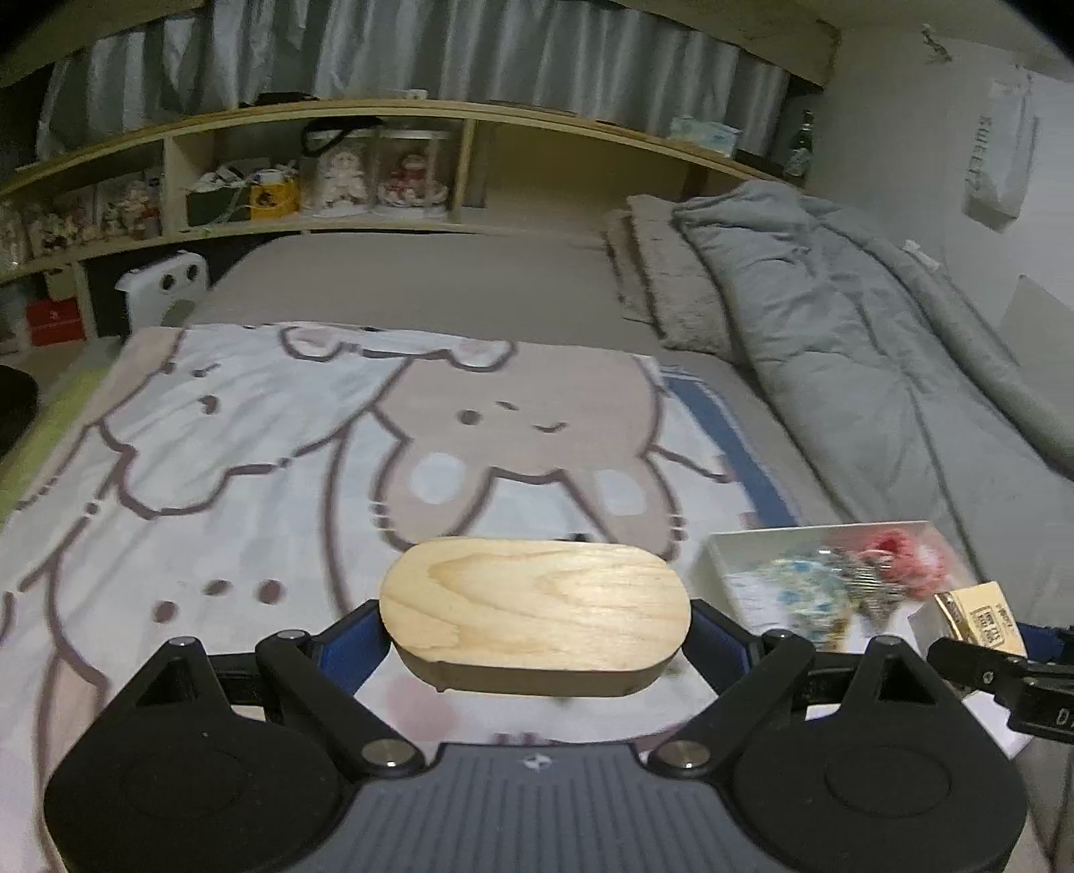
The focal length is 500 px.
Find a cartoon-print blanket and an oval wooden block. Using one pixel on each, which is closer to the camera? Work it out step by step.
Cartoon-print blanket: at (248, 495), depth ≈ 36.5 cm
Oval wooden block: at (501, 616), depth ≈ 12.5 cm
Compare the depths: 12.5 < 36.5
Closer: oval wooden block
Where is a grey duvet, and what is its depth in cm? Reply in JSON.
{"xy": [911, 410], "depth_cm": 51.6}
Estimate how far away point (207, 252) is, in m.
0.887
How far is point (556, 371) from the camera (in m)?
0.588
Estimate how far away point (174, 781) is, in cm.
4.4
